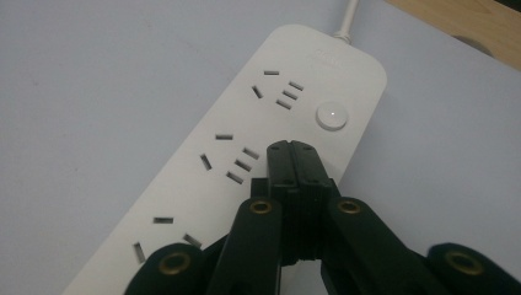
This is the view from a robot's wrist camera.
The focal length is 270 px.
Query: In the wrist camera image, does the power strip need to be moved right or left to be at the round button?
Result: right
Query: I need to know whether the round button is too wide for fingers that open to 1 inch. Is it?
Result: No
